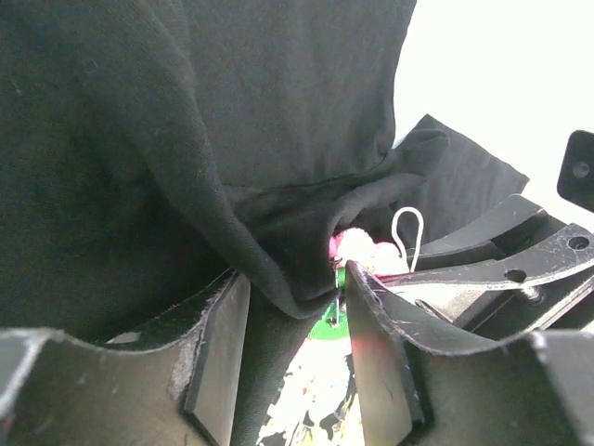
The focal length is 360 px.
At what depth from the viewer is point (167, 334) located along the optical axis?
2.99 inches

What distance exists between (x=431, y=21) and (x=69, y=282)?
24.7 cm

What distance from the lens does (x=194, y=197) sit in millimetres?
110

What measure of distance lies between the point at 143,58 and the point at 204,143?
0.088 ft

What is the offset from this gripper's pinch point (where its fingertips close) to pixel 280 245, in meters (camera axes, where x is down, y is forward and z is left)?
(-0.009, 0.004, 0.006)

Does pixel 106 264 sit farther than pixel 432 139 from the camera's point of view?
No

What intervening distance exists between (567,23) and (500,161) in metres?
0.251

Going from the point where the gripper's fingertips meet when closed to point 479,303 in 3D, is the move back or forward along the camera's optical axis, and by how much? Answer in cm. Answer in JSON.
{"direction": "forward", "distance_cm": 2.6}

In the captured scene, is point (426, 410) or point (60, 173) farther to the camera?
point (60, 173)

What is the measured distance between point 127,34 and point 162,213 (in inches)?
1.93

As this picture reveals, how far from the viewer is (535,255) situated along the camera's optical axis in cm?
17.3

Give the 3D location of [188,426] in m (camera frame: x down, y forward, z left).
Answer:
(0.040, 0.072, 0.022)

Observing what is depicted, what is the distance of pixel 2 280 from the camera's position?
0.080 metres

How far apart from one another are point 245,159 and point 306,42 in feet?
0.189

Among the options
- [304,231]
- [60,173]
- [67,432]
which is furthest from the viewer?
[304,231]

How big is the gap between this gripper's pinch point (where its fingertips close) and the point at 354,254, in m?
0.029

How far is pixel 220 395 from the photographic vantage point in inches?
3.70

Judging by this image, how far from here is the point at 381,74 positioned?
195 millimetres

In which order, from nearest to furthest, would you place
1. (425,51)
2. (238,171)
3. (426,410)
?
(426,410) → (238,171) → (425,51)

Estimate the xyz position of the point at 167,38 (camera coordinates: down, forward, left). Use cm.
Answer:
(-5.0, 9.6, 3.5)

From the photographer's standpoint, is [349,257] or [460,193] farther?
[460,193]

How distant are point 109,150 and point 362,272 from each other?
8.7 centimetres

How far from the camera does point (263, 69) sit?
135 mm

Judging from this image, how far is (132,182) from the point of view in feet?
0.338

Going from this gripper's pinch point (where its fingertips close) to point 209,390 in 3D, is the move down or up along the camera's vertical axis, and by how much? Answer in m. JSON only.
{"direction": "down", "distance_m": 0.020}

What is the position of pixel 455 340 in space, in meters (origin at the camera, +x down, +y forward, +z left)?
(0.022, 0.069, -0.030)

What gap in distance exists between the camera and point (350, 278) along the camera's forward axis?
128 millimetres
